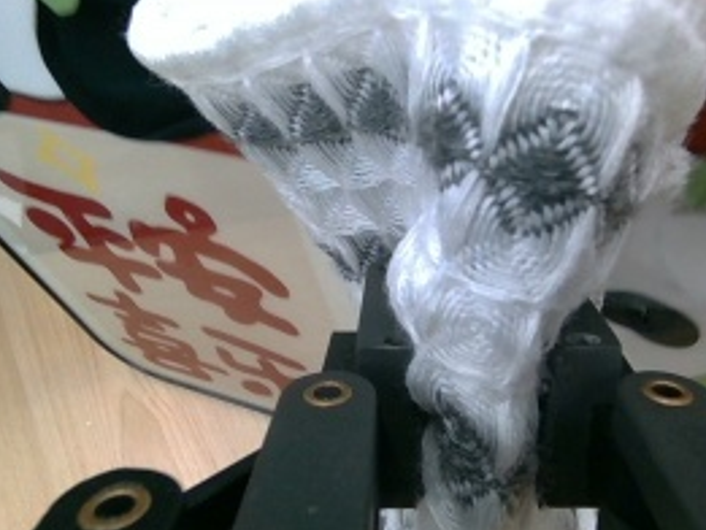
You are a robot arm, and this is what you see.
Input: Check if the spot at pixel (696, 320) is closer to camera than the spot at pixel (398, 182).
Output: no
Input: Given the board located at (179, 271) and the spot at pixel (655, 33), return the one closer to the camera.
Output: the spot at pixel (655, 33)
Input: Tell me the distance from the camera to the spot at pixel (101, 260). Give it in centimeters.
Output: 19.7 cm
